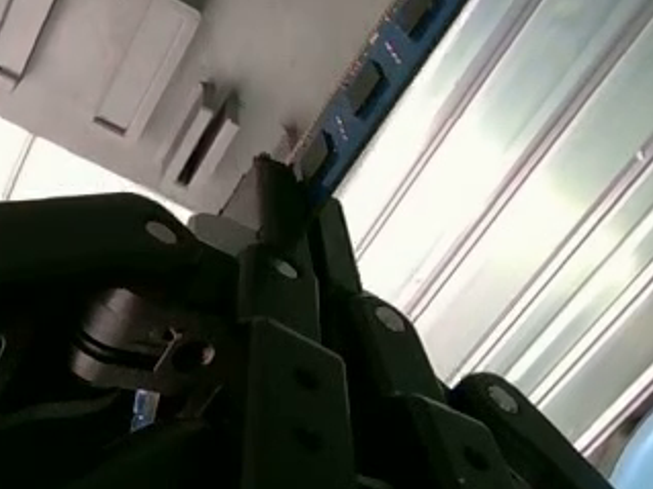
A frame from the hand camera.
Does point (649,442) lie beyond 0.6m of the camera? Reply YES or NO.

NO

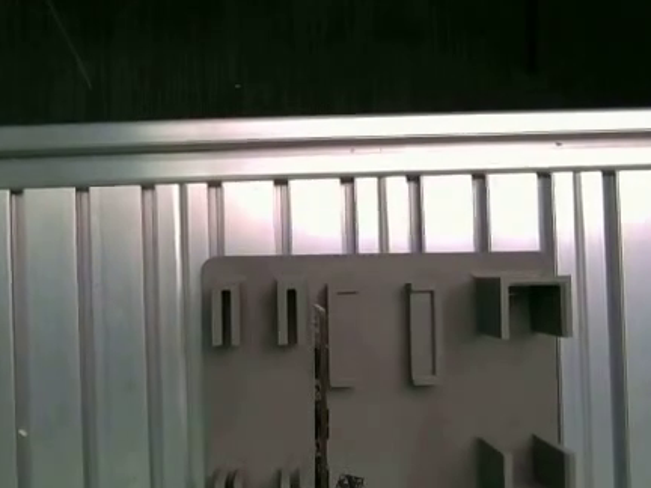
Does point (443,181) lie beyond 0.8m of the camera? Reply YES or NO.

NO

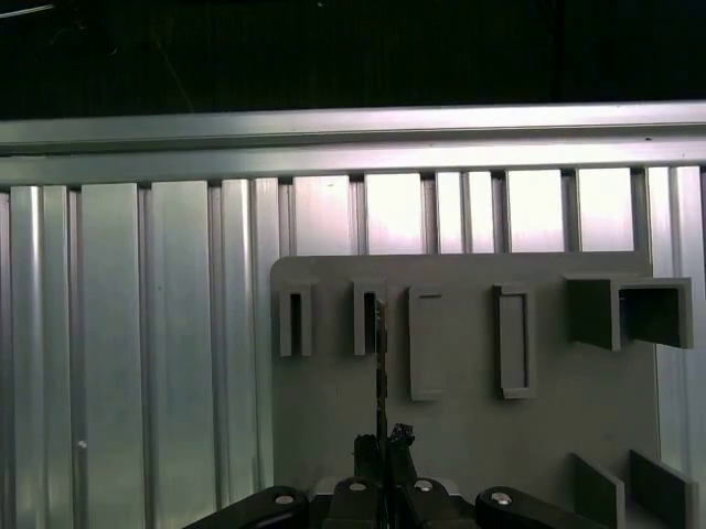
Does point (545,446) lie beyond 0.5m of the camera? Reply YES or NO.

NO

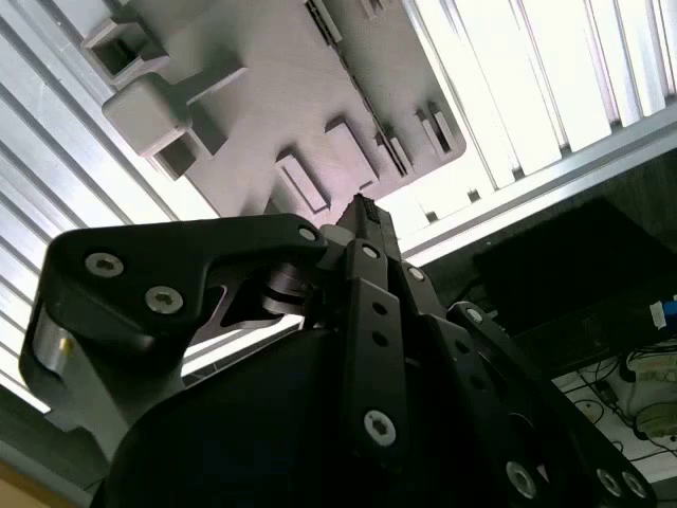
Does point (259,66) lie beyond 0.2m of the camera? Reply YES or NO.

YES

